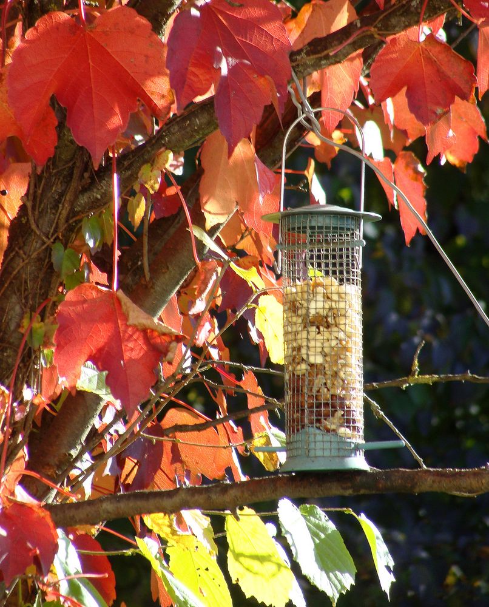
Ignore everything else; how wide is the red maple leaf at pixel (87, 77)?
approximately 11.7cm

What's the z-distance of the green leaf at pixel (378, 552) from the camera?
approximately 98.1cm

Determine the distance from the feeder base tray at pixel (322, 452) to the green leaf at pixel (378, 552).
approximately 9.5cm

